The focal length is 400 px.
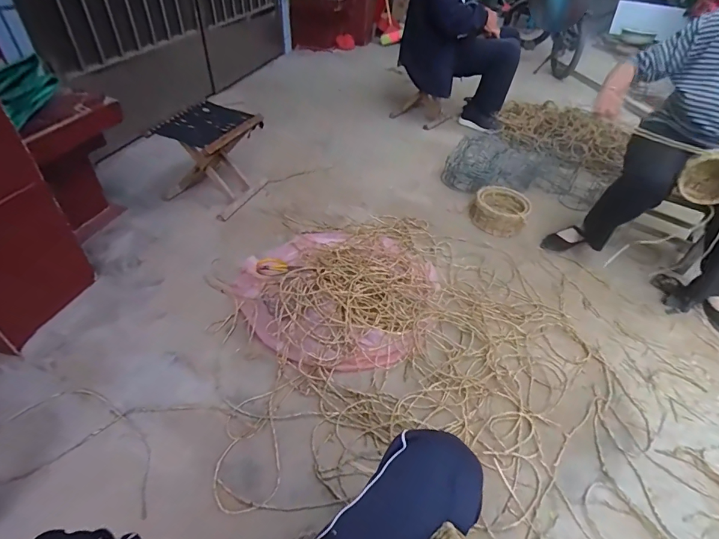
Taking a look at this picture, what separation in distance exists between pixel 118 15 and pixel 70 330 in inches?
55.84

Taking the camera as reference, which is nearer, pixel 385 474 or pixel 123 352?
pixel 385 474

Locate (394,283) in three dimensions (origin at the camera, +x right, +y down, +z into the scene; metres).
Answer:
(0.113, 0.046, 1.275)

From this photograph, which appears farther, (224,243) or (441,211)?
(441,211)

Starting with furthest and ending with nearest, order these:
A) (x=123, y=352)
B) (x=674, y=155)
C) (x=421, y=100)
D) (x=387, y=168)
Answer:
(x=421, y=100)
(x=387, y=168)
(x=674, y=155)
(x=123, y=352)

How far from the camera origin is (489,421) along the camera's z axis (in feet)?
3.29

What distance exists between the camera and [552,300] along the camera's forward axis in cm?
136.3

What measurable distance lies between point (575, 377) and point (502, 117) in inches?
69.54

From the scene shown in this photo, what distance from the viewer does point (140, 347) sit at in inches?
41.96

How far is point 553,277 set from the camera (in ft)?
4.78

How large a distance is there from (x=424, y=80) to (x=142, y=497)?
2277 millimetres

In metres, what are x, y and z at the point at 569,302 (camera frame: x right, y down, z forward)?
(0.722, 0.113, 1.362)

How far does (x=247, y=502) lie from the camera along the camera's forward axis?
83.8 cm

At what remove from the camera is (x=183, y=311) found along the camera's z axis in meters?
1.17

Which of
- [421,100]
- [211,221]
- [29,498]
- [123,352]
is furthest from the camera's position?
[421,100]

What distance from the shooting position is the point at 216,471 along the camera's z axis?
87.6 cm

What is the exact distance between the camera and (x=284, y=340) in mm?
1074

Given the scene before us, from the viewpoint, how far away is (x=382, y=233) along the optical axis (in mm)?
1490

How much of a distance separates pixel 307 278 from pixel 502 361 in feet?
2.04

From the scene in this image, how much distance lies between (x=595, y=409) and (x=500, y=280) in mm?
506

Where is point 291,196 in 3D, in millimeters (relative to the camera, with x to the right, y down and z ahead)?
(-279, -301, 1632)

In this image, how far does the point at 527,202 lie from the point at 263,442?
4.559 ft

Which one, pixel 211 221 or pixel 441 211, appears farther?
pixel 441 211
